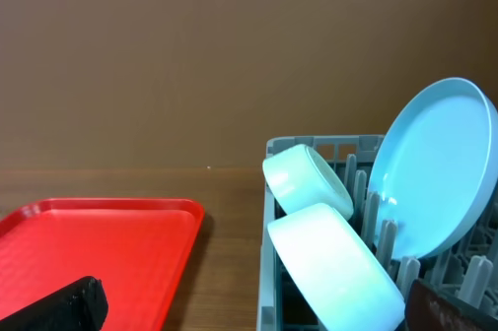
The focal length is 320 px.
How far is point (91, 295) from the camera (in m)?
0.09
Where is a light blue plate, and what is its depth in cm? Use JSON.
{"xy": [435, 172], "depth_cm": 32.9}
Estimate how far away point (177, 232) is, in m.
0.44
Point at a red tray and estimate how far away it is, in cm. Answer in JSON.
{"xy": [119, 240], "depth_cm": 42.7}
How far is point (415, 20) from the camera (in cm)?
51.0
